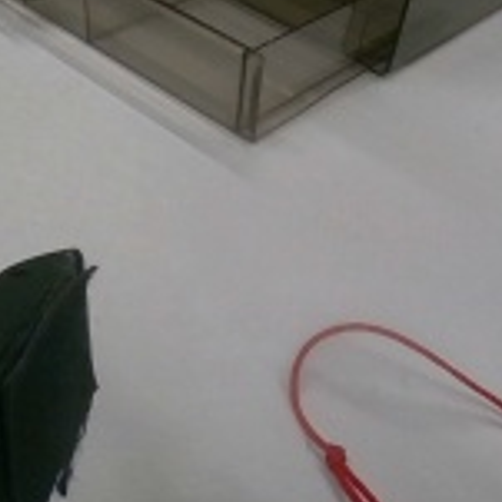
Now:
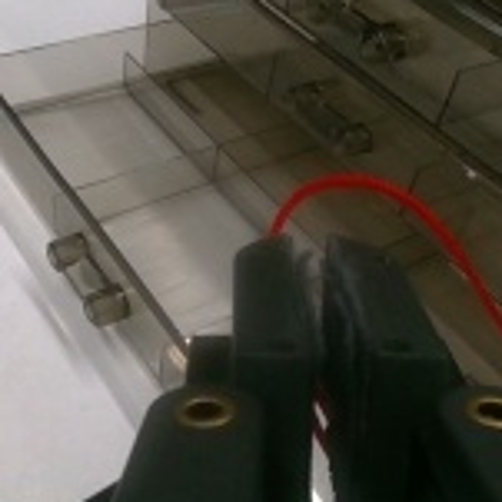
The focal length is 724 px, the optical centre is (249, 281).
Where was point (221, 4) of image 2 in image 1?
out of view
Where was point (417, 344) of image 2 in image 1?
on the gripper
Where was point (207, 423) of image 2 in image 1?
on the gripper
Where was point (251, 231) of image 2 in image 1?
out of view
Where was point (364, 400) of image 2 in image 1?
on the gripper
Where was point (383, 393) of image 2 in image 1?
on the gripper
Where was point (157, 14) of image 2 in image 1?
out of view
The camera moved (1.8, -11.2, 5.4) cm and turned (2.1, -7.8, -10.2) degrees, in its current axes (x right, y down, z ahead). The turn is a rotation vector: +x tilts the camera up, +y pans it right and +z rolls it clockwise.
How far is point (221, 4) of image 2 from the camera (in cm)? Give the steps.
In image 1: out of view, so can't triangulate
Estimated depth: about 26.7 cm
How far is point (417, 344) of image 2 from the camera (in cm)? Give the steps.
In image 1: it moves with the camera, so can't triangulate
Estimated depth: about 8.1 cm
